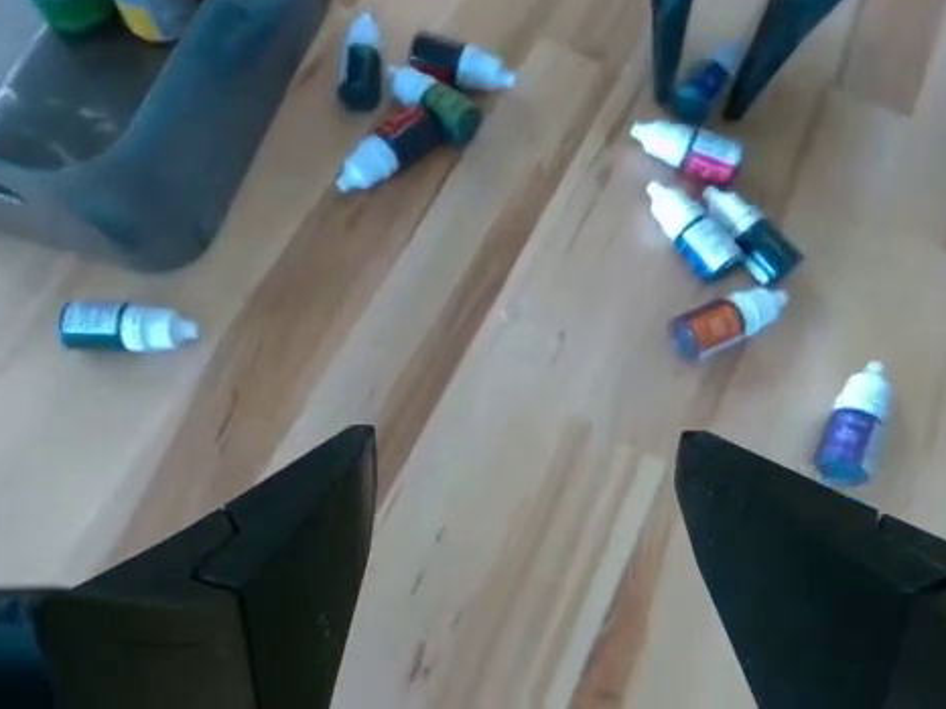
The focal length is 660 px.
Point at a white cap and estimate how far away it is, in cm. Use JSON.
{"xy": [662, 137], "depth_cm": 28.5}
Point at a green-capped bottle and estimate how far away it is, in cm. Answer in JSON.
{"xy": [80, 15], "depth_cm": 29.2}
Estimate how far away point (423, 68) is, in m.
0.29
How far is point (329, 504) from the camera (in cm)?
8.0
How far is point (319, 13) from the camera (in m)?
0.31
